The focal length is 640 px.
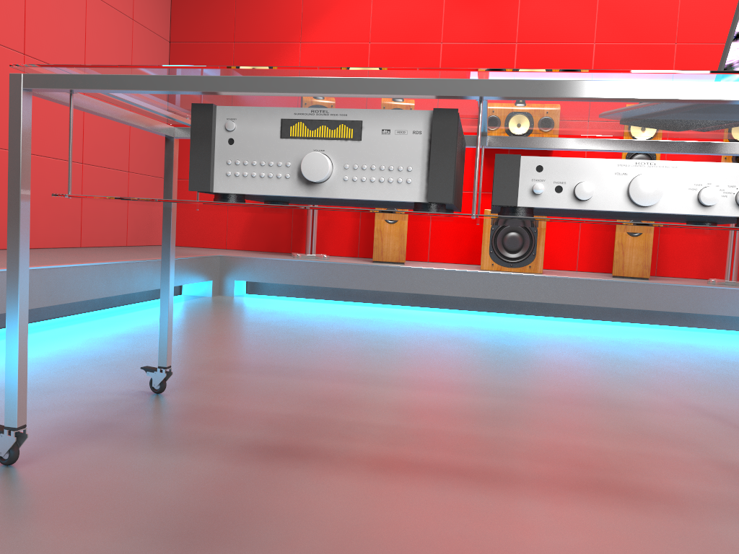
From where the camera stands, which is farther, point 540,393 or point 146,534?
point 540,393

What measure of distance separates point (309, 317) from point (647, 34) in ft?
9.50

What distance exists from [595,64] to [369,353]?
291 cm

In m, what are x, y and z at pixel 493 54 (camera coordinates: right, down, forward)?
(0.83, -1.50, 4.31)

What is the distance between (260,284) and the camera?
4.09 meters

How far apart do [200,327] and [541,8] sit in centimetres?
312

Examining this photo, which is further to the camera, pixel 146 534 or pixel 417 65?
pixel 417 65

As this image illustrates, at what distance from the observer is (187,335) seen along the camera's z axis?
251cm

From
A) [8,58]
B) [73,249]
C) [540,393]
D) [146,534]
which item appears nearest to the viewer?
[146,534]

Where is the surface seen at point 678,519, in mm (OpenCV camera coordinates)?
(510, 401, 1056)

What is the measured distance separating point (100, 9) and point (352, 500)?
12.5 ft

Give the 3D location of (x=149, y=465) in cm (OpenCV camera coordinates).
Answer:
(-40, 34, 116)

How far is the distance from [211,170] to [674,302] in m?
3.09

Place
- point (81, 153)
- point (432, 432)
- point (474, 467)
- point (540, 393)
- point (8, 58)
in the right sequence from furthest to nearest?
point (81, 153) > point (8, 58) > point (540, 393) > point (432, 432) > point (474, 467)

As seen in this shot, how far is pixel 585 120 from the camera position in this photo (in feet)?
4.09

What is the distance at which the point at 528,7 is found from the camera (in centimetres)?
425

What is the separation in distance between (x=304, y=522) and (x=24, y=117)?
2.64ft

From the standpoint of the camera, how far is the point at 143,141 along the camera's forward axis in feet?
14.6

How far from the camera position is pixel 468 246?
442 centimetres

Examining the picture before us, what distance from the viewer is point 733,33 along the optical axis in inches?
52.6

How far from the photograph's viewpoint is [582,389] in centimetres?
196

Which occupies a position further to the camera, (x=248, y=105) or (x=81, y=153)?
(x=81, y=153)

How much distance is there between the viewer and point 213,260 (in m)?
3.81
